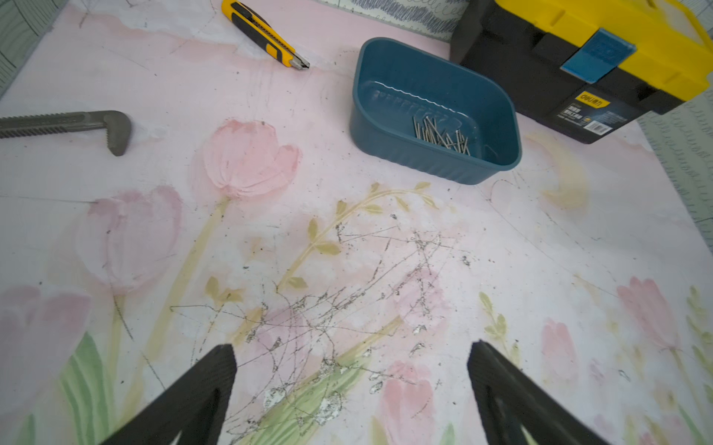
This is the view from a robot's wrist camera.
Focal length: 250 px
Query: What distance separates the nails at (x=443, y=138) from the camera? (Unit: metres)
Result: ~0.401 metres
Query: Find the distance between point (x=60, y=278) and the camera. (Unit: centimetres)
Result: ~21.6 centimetres
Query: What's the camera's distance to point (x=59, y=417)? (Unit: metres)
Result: ~0.186 metres
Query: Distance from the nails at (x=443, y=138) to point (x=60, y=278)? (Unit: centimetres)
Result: ~47.1 centimetres
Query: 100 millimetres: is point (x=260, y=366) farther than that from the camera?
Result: yes
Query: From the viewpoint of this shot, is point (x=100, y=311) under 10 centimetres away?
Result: no
